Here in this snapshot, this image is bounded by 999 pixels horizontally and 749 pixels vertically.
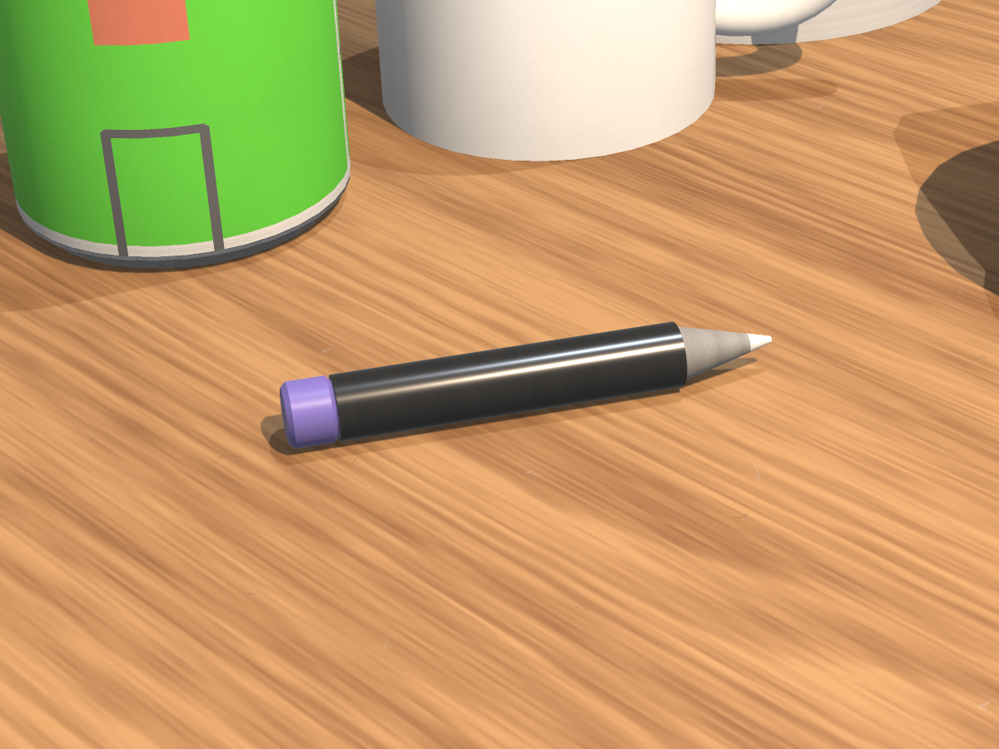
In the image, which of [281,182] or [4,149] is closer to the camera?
[281,182]

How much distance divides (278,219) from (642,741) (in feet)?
0.560

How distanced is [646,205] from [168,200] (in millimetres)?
104

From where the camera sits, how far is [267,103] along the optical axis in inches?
16.54

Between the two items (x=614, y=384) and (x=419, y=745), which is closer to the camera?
(x=419, y=745)

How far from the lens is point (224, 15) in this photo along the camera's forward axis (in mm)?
406

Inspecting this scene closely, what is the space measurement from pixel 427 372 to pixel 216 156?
7.9 centimetres

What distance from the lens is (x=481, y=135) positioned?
47.2cm

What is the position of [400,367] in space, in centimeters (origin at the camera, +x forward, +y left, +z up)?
(37.2, 1.8, 0.1)

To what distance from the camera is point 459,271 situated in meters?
0.428

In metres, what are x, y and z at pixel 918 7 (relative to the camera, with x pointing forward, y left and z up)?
(0.536, -0.109, 0.095)

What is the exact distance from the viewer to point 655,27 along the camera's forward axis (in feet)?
1.519

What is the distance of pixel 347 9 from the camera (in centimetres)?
55.7

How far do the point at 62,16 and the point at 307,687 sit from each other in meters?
0.157

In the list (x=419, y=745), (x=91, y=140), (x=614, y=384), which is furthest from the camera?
(x=91, y=140)

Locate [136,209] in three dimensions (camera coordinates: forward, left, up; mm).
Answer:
(423, 74, 34)

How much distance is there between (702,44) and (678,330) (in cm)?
12.2

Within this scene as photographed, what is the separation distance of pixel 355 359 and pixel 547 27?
0.100 meters

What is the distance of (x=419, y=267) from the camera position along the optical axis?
430 mm

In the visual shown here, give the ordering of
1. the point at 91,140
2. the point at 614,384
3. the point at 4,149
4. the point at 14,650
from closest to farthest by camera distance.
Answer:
the point at 14,650, the point at 614,384, the point at 91,140, the point at 4,149

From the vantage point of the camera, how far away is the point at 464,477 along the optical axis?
36.3cm

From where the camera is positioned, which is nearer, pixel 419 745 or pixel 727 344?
pixel 419 745

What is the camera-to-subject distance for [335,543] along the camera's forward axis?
13.71 inches
